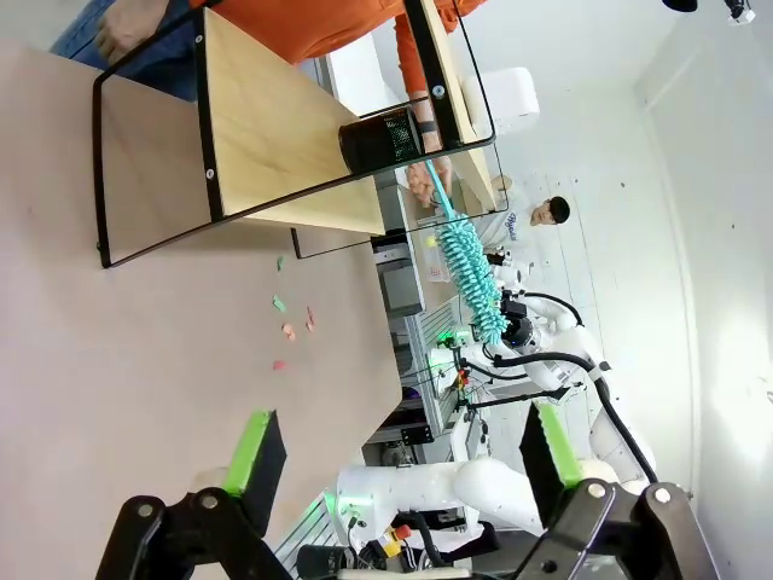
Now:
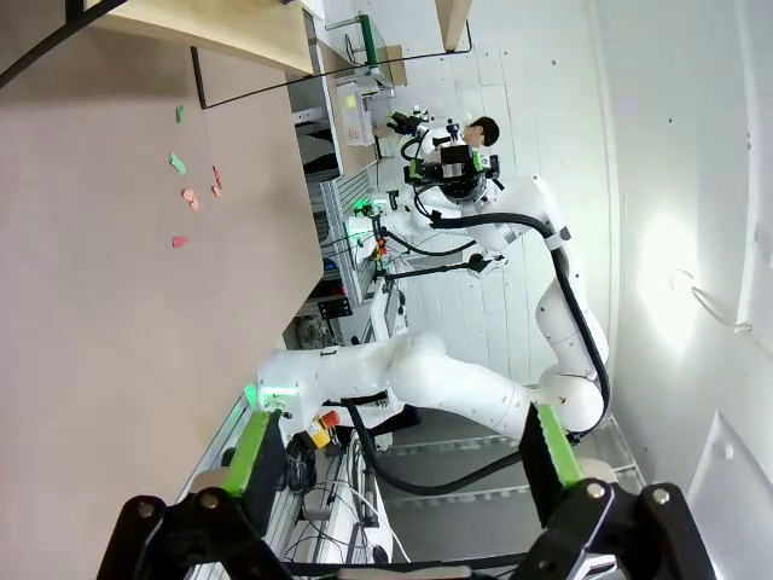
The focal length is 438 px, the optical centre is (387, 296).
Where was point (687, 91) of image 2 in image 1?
[744, 194]
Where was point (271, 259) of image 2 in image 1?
[353, 385]
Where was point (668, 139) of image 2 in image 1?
[733, 246]
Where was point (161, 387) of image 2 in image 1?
hidden
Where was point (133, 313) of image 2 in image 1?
[240, 416]
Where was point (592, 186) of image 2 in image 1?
[668, 304]
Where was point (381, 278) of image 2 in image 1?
[463, 407]
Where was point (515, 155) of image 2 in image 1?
[592, 281]
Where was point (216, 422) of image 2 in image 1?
[298, 511]
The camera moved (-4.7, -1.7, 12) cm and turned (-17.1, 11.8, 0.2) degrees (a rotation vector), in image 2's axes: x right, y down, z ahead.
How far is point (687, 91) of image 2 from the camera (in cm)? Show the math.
Same point in image 1: (744, 194)
Lens distortion: too large to triangulate
Depth by eye ≈ 189.1 cm
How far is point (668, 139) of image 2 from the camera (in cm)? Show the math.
Same point in image 1: (733, 246)
Lens distortion: too large to triangulate
Depth by eye ≈ 226.8 cm
